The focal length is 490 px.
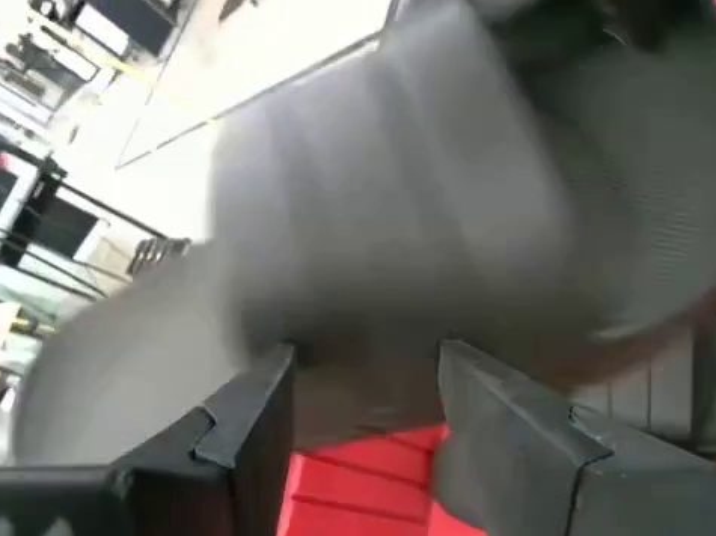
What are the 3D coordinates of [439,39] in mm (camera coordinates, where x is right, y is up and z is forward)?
(21, 60, 132)

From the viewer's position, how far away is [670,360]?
0.324 m

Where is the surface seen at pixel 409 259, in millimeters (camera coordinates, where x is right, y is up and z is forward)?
(12, 2, 119)

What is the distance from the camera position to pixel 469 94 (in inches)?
4.96

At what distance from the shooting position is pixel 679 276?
12.6 cm

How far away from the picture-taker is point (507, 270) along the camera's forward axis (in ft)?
0.390

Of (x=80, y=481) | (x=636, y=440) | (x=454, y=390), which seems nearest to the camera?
(x=80, y=481)

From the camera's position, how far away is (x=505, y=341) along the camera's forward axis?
12.4cm

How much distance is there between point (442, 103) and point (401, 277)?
0.046 metres

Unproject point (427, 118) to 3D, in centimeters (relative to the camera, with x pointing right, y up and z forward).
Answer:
(1.7, 3.8, 12.6)

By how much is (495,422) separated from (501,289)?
44mm

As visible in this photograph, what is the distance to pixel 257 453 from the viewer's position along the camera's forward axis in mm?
71

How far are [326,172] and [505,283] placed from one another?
5.2 centimetres

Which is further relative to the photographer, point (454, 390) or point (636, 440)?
point (454, 390)

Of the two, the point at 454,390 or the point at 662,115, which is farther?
the point at 662,115

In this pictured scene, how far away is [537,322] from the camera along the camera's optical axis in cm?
12.2

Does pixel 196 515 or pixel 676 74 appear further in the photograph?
pixel 676 74

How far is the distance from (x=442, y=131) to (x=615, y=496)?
9.1cm

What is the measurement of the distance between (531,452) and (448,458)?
16.95 inches

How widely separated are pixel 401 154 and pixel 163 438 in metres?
0.088

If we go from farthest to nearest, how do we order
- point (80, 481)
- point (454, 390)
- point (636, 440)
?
point (454, 390)
point (636, 440)
point (80, 481)

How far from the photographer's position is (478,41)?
130 millimetres

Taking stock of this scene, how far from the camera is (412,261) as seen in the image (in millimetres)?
119
